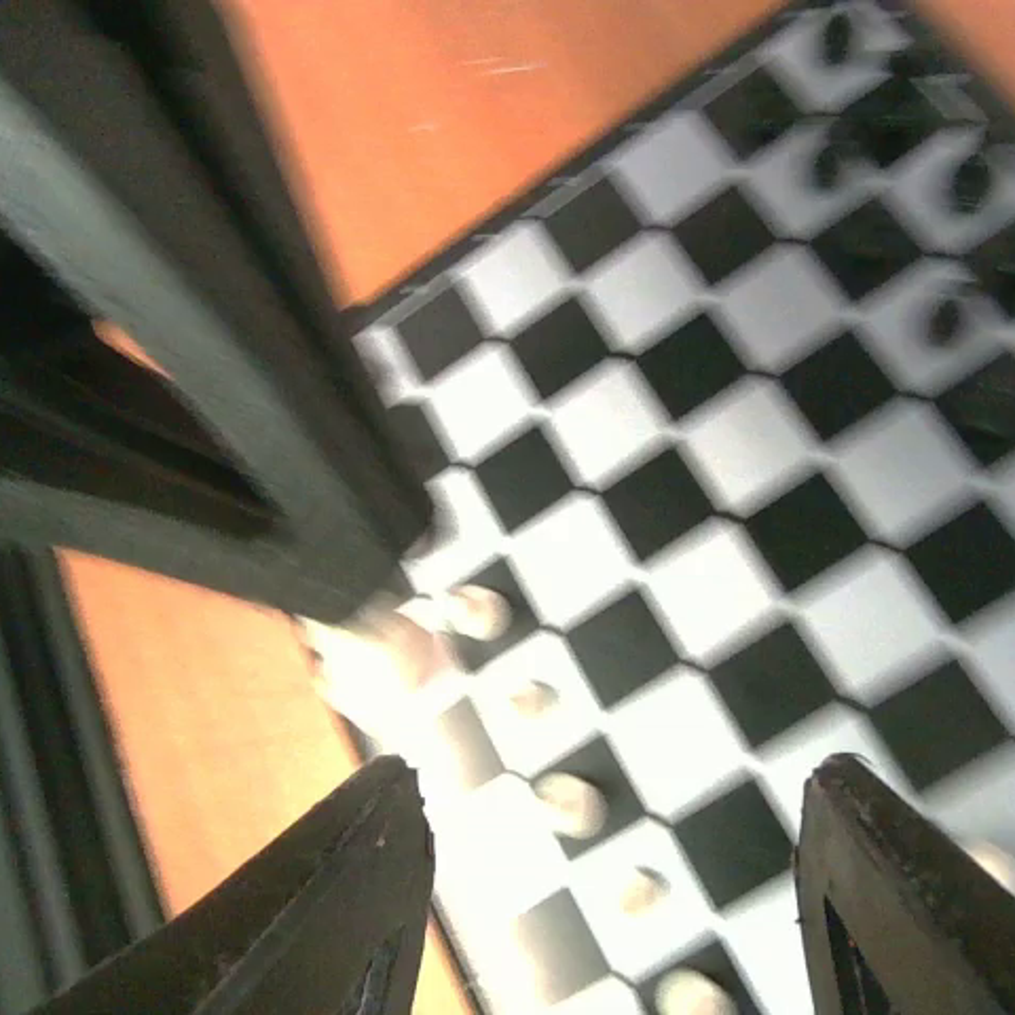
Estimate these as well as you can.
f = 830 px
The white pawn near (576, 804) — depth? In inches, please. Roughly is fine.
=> 9 inches
